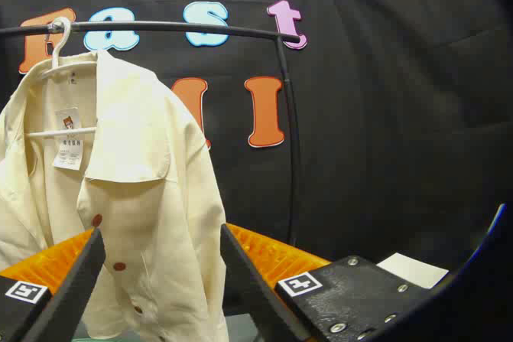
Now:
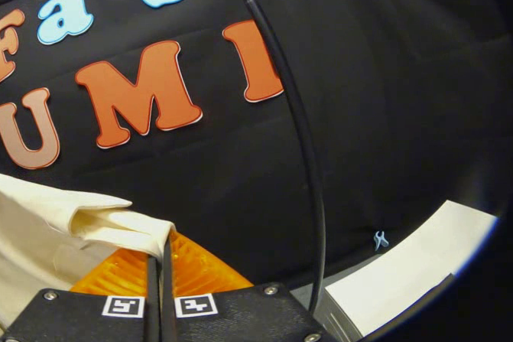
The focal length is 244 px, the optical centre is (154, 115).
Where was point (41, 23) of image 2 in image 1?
[90, 29]
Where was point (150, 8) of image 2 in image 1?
[191, 45]
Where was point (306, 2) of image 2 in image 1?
[322, 69]
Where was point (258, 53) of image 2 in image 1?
[269, 106]
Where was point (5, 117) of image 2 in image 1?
hidden
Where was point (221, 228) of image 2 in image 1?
hidden
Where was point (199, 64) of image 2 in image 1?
[218, 105]
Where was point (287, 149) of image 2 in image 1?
[270, 190]
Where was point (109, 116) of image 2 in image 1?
hidden
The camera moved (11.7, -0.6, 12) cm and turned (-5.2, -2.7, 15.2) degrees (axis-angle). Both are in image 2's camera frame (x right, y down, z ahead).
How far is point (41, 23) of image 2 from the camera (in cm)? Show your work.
Same point in image 1: (90, 29)
Lens distortion: too large to triangulate
Depth ≈ 90.2 cm
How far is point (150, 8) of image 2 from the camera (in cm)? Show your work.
Same point in image 1: (191, 45)
Lens distortion: too large to triangulate
Depth ≈ 87.5 cm
